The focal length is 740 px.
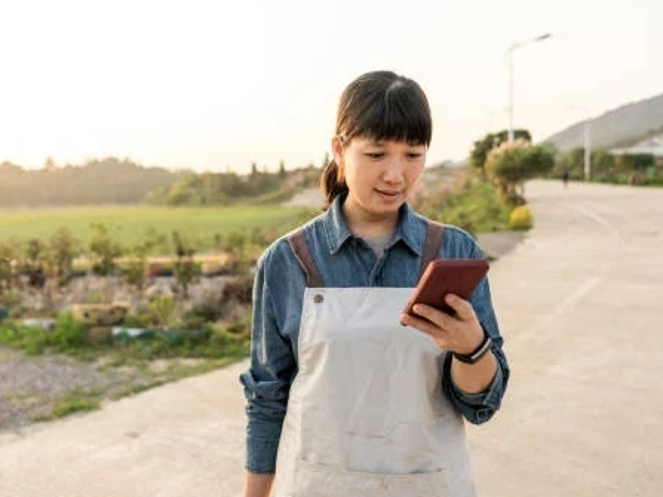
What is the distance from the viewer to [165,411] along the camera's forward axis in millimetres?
4829

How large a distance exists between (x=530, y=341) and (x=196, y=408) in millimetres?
3097

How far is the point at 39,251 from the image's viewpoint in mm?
9699

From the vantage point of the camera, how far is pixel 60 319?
7.28m

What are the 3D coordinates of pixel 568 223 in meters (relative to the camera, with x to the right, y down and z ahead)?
(5.79, -0.62, 18.24)

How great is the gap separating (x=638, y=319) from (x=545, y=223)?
37.9 feet

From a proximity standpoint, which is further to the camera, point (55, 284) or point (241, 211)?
point (241, 211)

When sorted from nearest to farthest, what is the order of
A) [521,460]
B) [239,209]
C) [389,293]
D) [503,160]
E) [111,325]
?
[389,293] → [521,460] → [111,325] → [503,160] → [239,209]

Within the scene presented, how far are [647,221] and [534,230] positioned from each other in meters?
2.83

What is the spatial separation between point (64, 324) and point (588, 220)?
14.8 meters

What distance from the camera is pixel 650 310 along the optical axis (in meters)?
7.70

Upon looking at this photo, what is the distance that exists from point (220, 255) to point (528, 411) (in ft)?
27.7

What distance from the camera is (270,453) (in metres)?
1.64

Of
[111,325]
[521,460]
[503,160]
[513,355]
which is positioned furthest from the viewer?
[503,160]

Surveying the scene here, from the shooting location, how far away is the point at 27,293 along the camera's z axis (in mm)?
9400

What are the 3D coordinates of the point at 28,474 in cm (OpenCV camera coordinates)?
(-157, 117, 385)

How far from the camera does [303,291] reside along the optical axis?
1.53 m

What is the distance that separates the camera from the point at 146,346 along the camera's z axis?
664 centimetres

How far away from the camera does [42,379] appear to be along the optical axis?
5773mm

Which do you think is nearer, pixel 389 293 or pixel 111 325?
pixel 389 293

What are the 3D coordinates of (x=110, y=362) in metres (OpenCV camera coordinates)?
(-1.84, 0.95, 6.16)

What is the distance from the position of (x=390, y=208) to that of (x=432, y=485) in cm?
56

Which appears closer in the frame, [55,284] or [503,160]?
[55,284]
